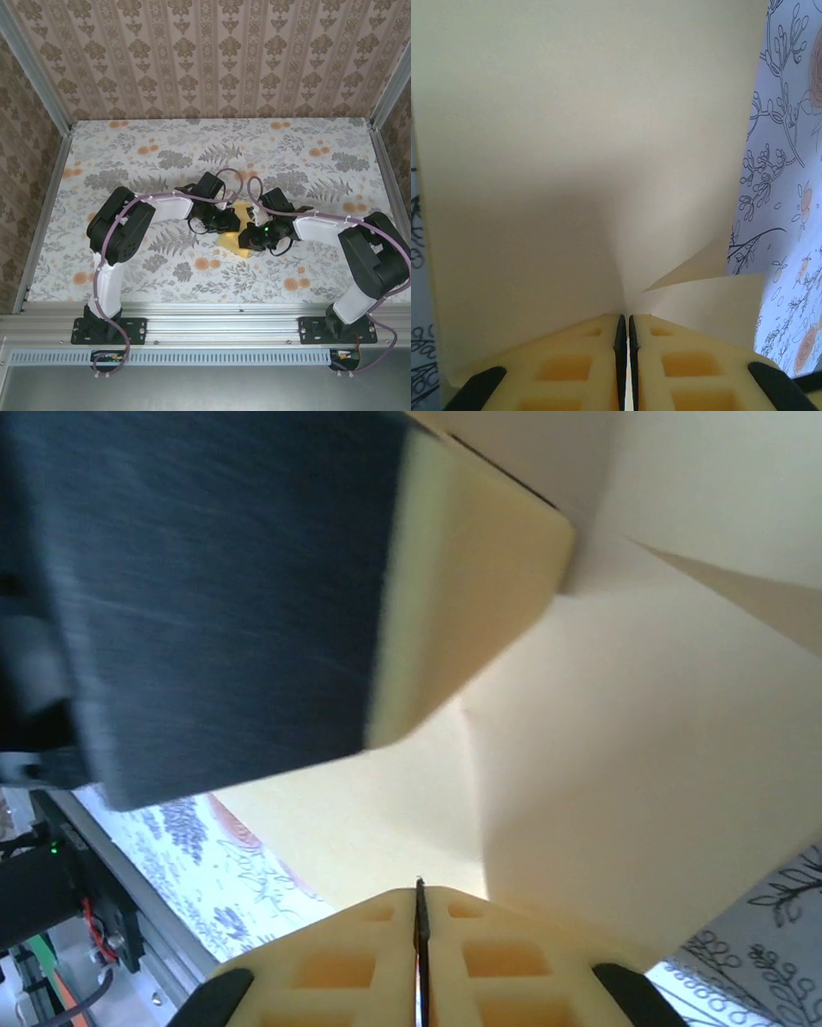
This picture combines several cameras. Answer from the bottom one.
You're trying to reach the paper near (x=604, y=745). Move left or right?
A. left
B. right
B
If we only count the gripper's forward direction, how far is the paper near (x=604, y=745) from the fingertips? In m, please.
0.005 m.
